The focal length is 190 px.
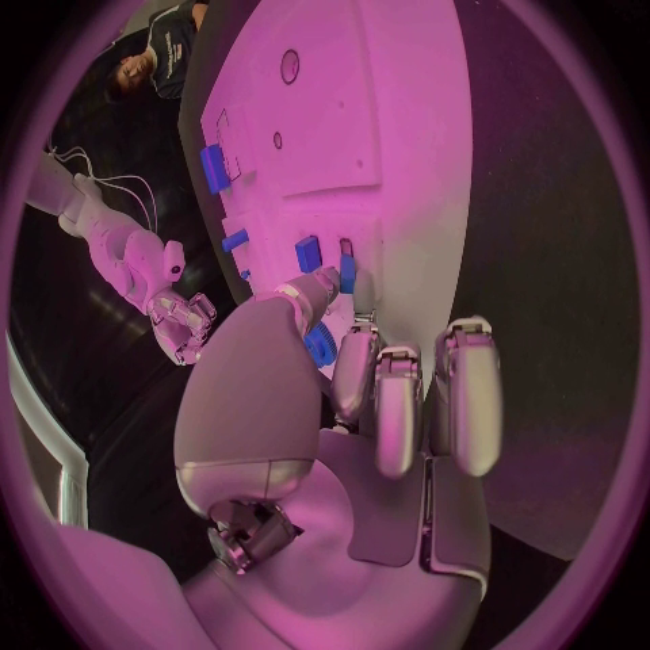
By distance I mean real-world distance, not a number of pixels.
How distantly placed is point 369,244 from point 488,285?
2.97 inches

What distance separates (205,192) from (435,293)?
0.536 meters

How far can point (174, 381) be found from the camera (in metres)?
0.758

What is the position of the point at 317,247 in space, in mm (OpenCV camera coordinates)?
(-8, -52, 146)

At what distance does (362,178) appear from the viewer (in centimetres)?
9.4

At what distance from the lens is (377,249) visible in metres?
0.115

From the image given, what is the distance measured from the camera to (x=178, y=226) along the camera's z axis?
70.6cm

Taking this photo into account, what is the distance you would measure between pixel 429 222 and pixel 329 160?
0.069 metres

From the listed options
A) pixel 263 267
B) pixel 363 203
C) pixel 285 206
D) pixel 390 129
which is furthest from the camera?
pixel 263 267

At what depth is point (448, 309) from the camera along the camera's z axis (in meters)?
0.102

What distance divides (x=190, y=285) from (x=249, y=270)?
82.1 cm

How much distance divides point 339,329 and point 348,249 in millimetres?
92

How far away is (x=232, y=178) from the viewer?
176 millimetres

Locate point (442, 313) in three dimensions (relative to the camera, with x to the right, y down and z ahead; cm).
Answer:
(7.4, -0.7, 10.6)

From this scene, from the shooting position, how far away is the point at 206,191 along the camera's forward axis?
359 millimetres

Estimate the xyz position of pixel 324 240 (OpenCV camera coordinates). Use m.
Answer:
(-0.003, -0.055, 0.140)

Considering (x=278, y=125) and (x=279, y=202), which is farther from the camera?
(x=279, y=202)

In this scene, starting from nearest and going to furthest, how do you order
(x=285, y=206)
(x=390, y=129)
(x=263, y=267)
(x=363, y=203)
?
1. (x=390, y=129)
2. (x=363, y=203)
3. (x=285, y=206)
4. (x=263, y=267)

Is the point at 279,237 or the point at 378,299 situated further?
the point at 279,237

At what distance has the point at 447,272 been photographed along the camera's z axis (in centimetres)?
9.2

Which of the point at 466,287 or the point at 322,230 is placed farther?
the point at 322,230

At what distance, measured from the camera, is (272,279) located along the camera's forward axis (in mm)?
260

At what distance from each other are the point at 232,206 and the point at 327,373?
0.909ft
